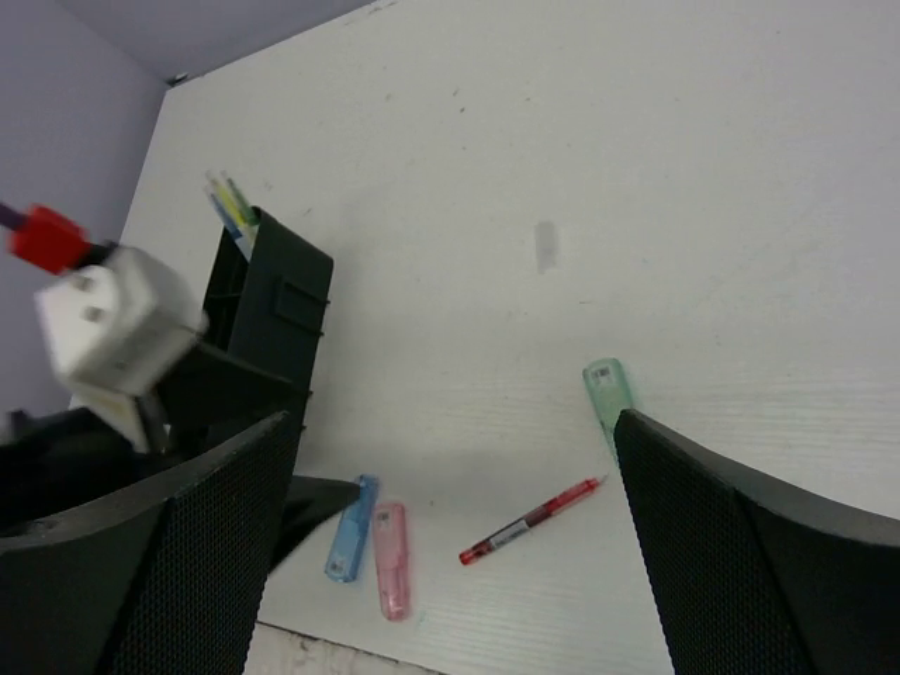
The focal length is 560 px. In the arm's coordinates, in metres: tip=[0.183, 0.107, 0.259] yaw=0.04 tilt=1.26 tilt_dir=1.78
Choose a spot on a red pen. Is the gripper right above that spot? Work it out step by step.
Red pen: pixel (549, 509)
Going straight down, the gripper lands at: (646, 489)
Error right in the picture ≈ -0.067 m
Error up in the picture ≈ -0.011 m
Picture right, in the arm's axes = (cos(yaw), sin(yaw)) = (cos(0.04), sin(0.04)) = (0.999, 0.040)
Picture up, in the arm's axes = (-sin(yaw), cos(yaw)) = (-0.040, 0.999)
Move = error right · picture right + error up · picture up = -0.067 · (0.999, 0.040) + (-0.011) · (-0.040, 0.999) = (-0.066, -0.014) m
New position = tip + move = (0.183, 0.107) + (-0.066, -0.014) = (0.117, 0.093) m
Distance to move = √((-0.066)² + (-0.014)²) = 0.067 m
Lined up (within 0.02 m)? 0.067 ≥ 0.02, so no
